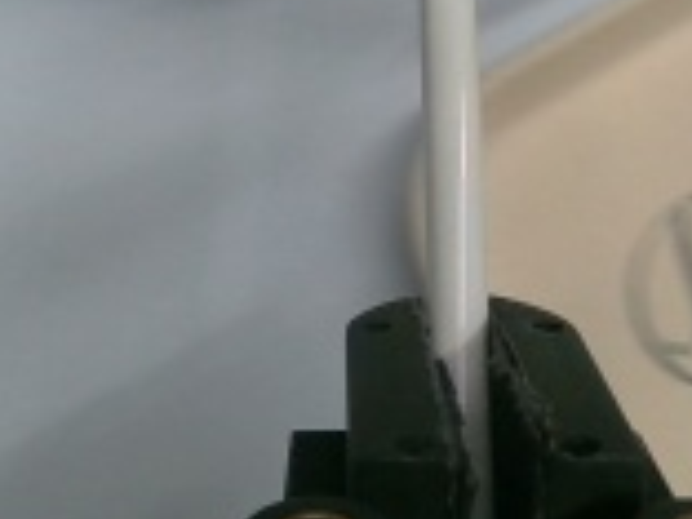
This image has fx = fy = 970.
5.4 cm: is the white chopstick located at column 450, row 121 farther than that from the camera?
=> yes
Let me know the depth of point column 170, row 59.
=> The camera sees point column 170, row 59 at a depth of 18.7 cm.
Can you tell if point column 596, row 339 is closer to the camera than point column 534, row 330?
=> no
